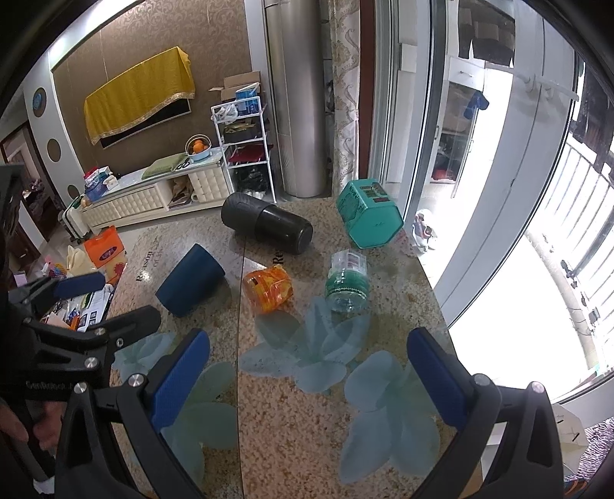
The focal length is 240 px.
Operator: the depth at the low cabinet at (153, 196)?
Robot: approx. 160.4 cm
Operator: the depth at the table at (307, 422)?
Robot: approx. 25.2 cm
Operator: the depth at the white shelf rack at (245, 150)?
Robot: approx. 166.1 cm
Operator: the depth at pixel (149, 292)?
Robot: approx. 39.6 cm
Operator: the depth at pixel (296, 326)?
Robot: approx. 34.4 cm
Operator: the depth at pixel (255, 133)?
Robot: approx. 137.3 cm
